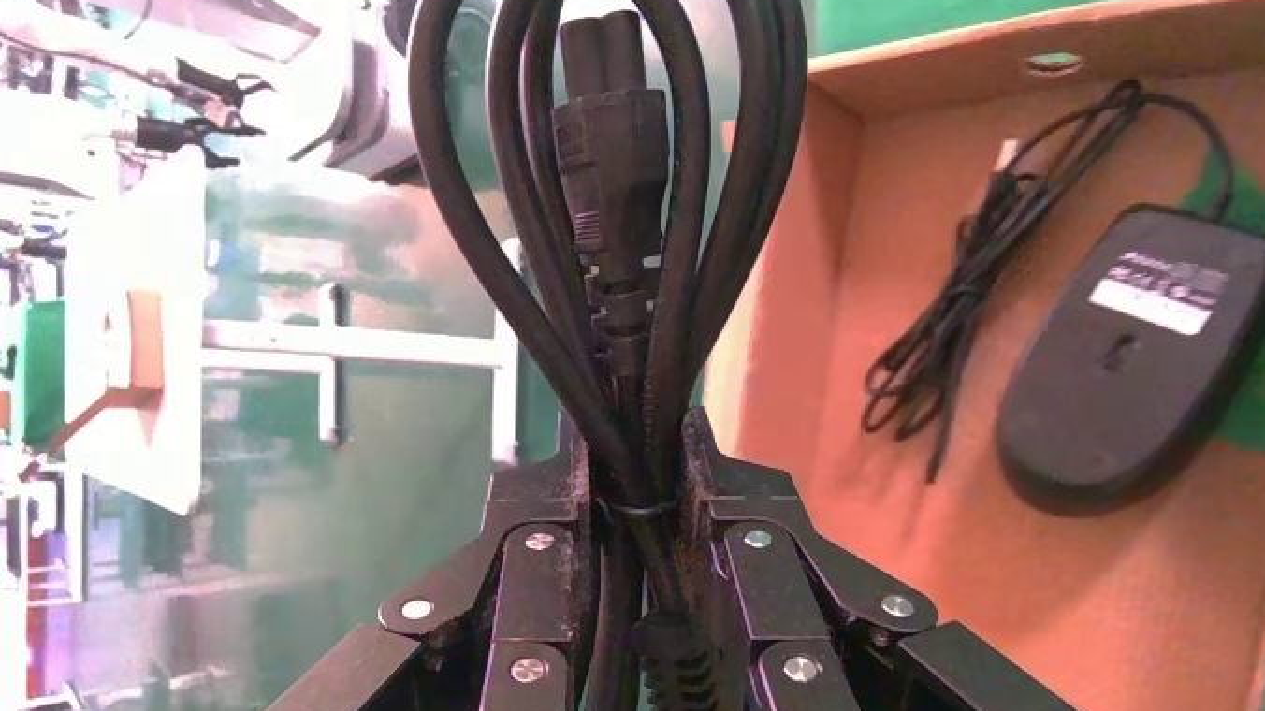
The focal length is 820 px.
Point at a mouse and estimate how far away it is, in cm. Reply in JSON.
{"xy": [1136, 358], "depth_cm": 26.2}
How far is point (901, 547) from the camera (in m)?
0.342
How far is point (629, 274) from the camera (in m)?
0.140
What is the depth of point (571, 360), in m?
0.139
